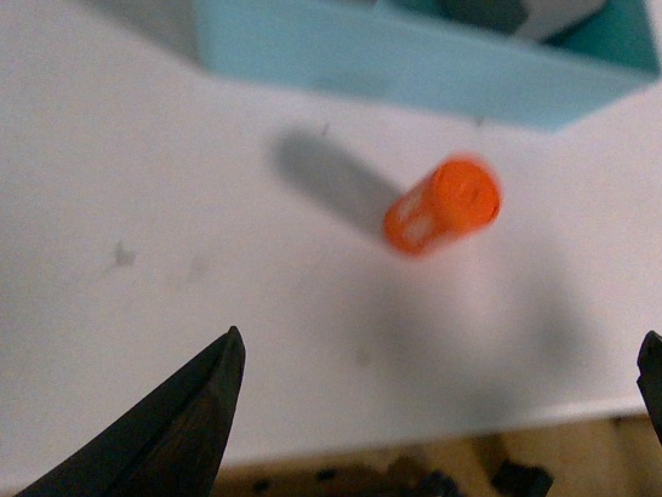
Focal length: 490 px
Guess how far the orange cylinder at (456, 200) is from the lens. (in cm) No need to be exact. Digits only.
28

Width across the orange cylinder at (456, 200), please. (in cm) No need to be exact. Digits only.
4

